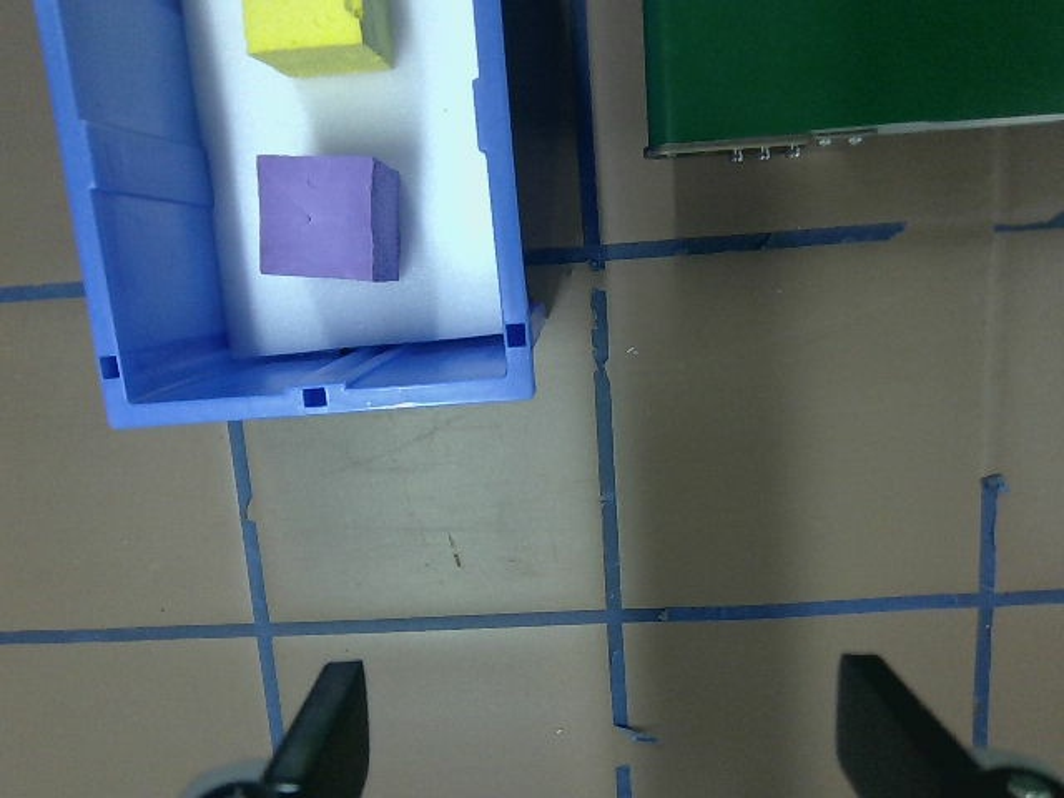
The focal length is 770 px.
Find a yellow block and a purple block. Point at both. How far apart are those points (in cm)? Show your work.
Yellow block: at (315, 34), depth ≈ 37.1 cm
Purple block: at (328, 216), depth ≈ 38.5 cm
Offset across the image ≈ 8.5 cm
Depth offset = 38.5 − 37.1 = 1.4 cm
Straight-line distance = √(offset across the image² + depth offset²) = √(8.5² + 1.4²) = 8.6 cm
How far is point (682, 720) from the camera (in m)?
0.526
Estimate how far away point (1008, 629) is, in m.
0.498
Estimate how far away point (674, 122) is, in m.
0.384
